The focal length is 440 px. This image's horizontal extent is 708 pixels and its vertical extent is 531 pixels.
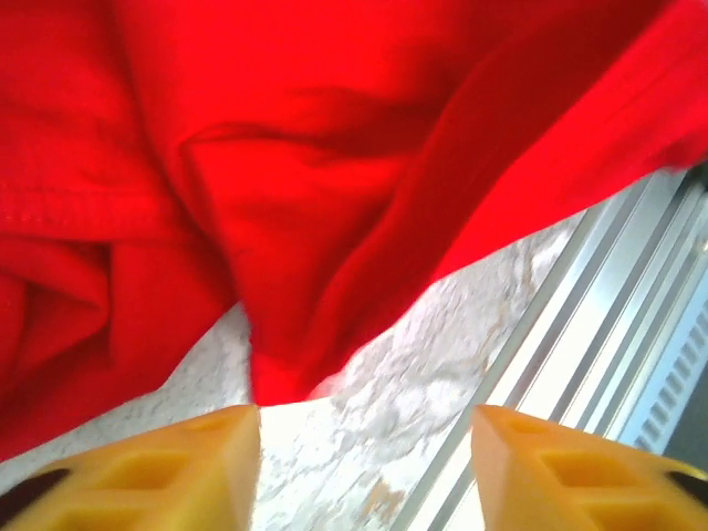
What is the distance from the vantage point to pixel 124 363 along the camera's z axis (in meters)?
0.13

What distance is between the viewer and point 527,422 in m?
0.08

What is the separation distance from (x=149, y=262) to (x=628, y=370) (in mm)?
247

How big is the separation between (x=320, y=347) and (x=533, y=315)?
0.369 feet

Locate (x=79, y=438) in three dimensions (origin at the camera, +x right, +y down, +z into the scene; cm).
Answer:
(-9.0, 5.5, 13.7)

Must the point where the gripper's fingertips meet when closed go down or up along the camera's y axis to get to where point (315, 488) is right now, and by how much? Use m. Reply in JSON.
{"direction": "down", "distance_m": 0.052}

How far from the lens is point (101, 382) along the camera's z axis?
0.13 metres

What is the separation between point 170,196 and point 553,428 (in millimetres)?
120

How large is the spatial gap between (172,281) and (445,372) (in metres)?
0.12

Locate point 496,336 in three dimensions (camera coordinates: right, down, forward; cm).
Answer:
(6.4, 3.3, 20.3)

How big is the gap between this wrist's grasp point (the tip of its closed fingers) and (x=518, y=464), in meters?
0.04

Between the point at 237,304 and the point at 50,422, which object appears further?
the point at 237,304

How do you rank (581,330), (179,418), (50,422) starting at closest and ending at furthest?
(50,422) → (179,418) → (581,330)

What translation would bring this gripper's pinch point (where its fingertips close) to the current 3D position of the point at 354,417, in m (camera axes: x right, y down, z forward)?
(-0.003, 0.026, 0.082)

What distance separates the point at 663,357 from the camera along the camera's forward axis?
252mm

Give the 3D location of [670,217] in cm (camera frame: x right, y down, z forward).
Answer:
(18.5, -2.9, 25.5)

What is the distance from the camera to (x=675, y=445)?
10.18 inches

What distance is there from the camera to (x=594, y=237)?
229mm

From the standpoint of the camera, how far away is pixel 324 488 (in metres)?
0.17

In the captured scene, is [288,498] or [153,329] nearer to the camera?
[153,329]

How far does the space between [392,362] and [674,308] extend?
190mm

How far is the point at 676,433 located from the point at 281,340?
254mm

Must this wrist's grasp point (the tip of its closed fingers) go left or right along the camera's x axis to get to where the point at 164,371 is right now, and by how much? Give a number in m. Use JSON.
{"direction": "left", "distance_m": 0.064}

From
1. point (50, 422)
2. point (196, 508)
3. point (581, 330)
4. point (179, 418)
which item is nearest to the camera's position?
point (196, 508)

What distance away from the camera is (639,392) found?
0.800 ft

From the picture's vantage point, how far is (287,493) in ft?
0.54

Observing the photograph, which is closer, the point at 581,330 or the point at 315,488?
the point at 315,488
